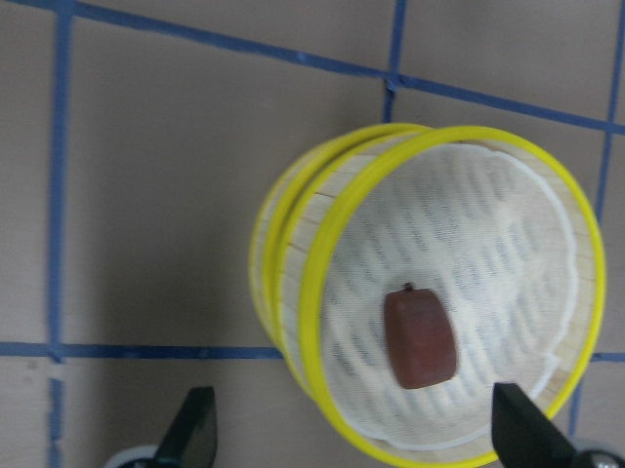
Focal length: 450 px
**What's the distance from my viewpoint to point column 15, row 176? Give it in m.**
0.313 meters

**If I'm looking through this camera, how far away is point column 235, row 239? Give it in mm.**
360 millimeters

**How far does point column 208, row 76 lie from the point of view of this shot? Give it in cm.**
34.3 centimeters

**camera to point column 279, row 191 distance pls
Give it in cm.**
34.2 centimeters

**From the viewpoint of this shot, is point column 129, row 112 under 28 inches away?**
yes

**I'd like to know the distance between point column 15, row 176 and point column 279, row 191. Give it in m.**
0.184 meters

